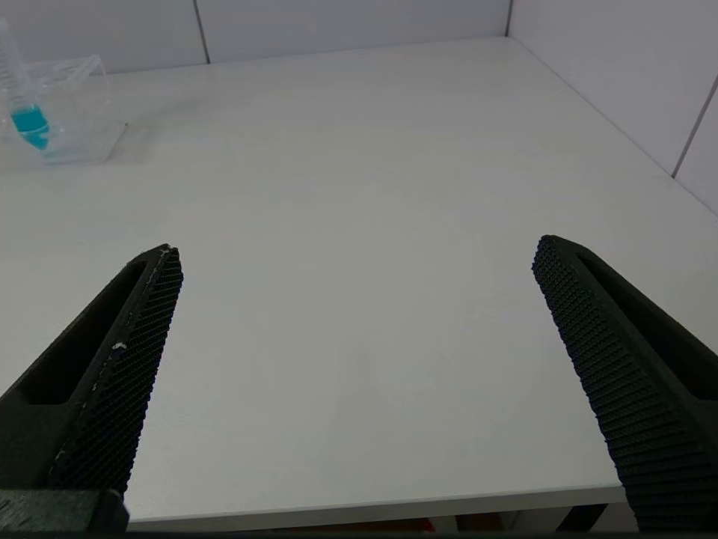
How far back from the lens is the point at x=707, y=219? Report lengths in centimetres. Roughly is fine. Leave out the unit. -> 37
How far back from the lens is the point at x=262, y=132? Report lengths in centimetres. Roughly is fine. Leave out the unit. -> 51
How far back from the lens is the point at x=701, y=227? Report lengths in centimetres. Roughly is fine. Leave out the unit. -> 37
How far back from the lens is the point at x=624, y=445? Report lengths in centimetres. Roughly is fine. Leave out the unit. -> 9
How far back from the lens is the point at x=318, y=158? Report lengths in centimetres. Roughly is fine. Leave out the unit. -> 47
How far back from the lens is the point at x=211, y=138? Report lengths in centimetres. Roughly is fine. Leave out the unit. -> 50
